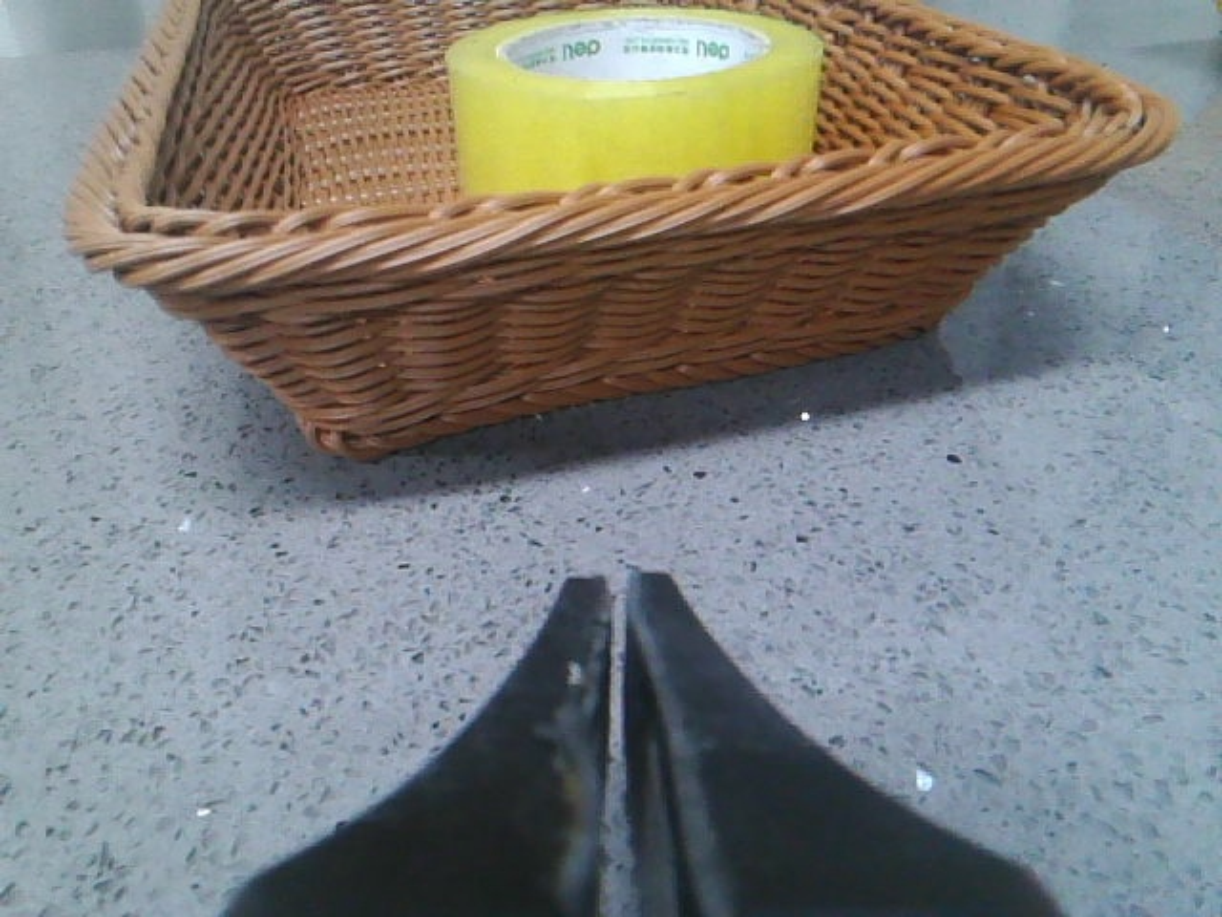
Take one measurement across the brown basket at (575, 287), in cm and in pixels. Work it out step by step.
Physical size ≈ 19.7 cm
Edge pixels: (69, 229), (1033, 229)
Apparent size = 1033 − 69 = 964 px
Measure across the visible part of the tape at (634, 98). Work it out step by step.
Physical size ≈ 10.2 cm
Edge pixels: (453, 114), (821, 72)
Apparent size = √((821 − 453)² + (114 − 72)²) = 370 px
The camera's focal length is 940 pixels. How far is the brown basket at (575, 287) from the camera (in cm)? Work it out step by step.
Distance from the camera = focal length × physical size ÷ apparent size = 940 × 19.7 ÷ 964 = 19.2 cm
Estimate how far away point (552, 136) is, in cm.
23.9
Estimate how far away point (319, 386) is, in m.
0.199
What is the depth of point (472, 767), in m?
0.070
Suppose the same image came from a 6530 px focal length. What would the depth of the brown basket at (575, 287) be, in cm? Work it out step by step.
Distance from the camera = focal length × physical size ÷ apparent size = 6530 × 19.7 ÷ 964 = 133.4 cm
